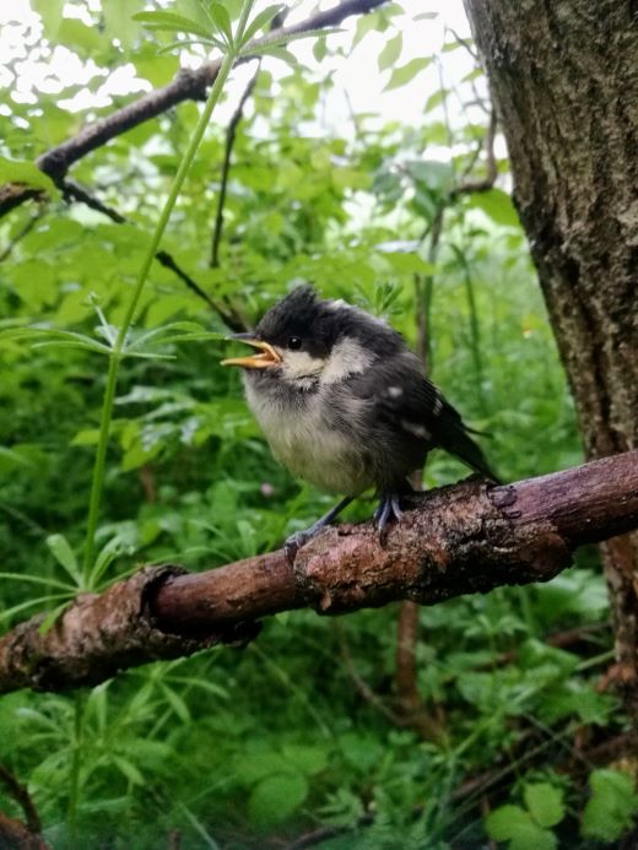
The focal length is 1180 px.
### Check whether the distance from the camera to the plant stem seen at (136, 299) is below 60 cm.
Yes.

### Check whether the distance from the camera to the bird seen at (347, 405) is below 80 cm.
Yes.

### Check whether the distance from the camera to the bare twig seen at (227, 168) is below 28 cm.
No.

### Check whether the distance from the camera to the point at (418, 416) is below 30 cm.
No.

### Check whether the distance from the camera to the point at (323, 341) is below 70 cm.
Yes.

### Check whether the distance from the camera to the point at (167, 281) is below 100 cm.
Yes.

